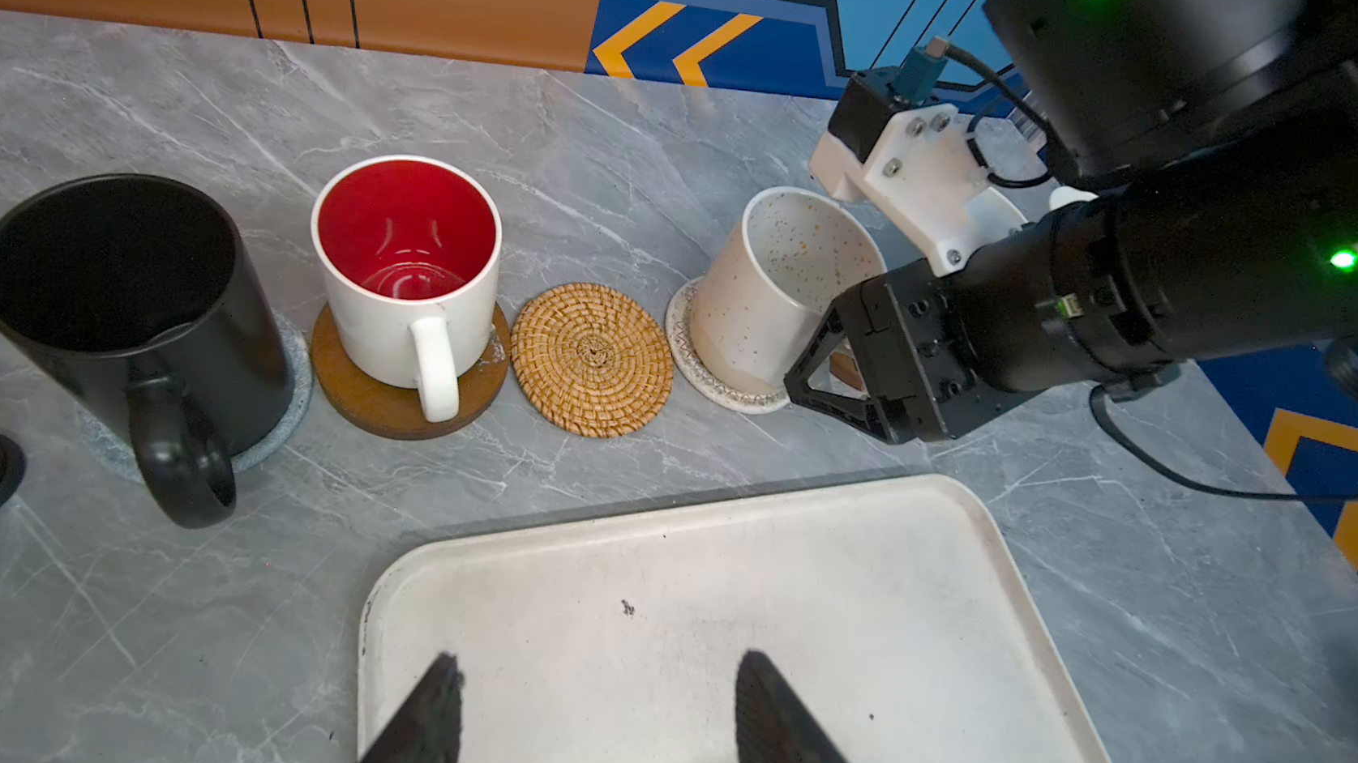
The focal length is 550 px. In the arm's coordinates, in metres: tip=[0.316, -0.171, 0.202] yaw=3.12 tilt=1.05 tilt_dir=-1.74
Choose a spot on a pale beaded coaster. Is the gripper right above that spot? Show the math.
Pale beaded coaster: at (684, 336)
Spot straight below the gripper: (489, 722)
Offset right in the picture ≈ 0.109 m
Offset up in the picture ≈ 0.212 m
Picture right, in the arm's axes = (cos(yaw), sin(yaw)) = (cos(3.12), sin(3.12)) = (-1.000, 0.022)
Picture up, in the arm's axes = (-sin(yaw), cos(yaw)) = (-0.022, -1.000)
Move = offset right · picture right + offset up · picture up = 0.109 · (-1.000, 0.022) + 0.212 · (-0.022, -1.000) = (-0.114, -0.210) m
Goal = tip + move = (0.316, -0.171) + (-0.114, -0.210) = (0.202, -0.381) m
Distance to move = √((-0.114)² + (-0.210)²) = 0.239 m
Lined up (within 0.02 m)? 0.239 ≥ 0.02, so no
